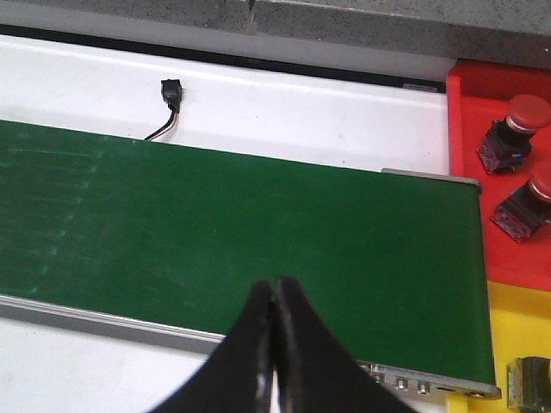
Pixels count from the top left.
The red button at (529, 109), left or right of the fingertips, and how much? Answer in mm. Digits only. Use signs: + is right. 211
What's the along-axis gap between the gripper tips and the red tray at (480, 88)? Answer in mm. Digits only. 376
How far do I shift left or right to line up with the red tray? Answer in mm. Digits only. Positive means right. 218
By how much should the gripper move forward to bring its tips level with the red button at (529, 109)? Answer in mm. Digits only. 267
